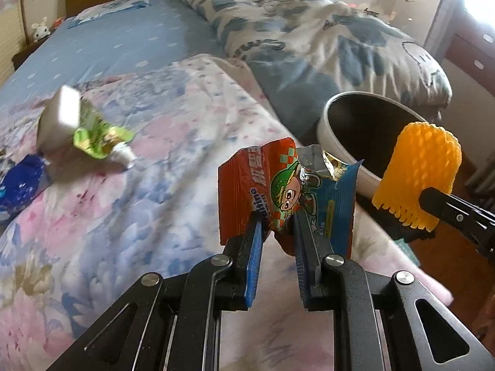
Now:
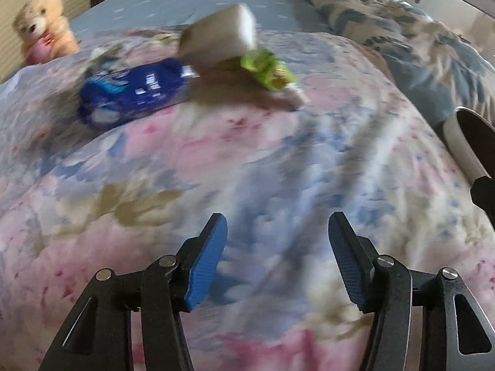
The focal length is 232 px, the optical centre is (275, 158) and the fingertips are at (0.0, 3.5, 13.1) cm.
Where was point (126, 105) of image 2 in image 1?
[10, 203]
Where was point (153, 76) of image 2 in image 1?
[19, 176]
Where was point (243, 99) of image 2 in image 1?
[88, 170]
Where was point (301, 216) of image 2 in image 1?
[122, 275]
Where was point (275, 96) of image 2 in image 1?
[109, 160]
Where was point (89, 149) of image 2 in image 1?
[2, 241]
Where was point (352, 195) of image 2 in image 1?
[161, 249]
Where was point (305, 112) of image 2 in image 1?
[135, 168]
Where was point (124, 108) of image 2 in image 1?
[10, 206]
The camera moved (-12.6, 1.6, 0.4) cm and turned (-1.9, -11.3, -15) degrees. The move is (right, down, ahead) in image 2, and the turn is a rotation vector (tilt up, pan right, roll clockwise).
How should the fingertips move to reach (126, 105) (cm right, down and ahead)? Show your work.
Match in image 1: (10, 203)
Lens distortion: too large to triangulate
Estimated depth ~ 15.5 cm
Right of the camera ~ -12.0 cm
Down from the camera ~ -4.3 cm
Offset = (right, down, depth) - fingertips = (-12.0, -4.3, 15.5) - (0.0, 3.5, 13.1) = (-12.0, -7.8, 2.4) cm
Between the fingers? no
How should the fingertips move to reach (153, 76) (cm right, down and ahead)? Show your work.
Match in image 1: (19, 176)
Lens distortion: too large to triangulate
Estimated depth ~ 16.7 cm
Right of the camera ~ -10.3 cm
Down from the camera ~ -6.9 cm
Offset = (right, down, depth) - fingertips = (-10.3, -6.9, 16.7) - (0.0, 3.5, 13.1) = (-10.3, -10.4, 3.6) cm
Between the fingers? no
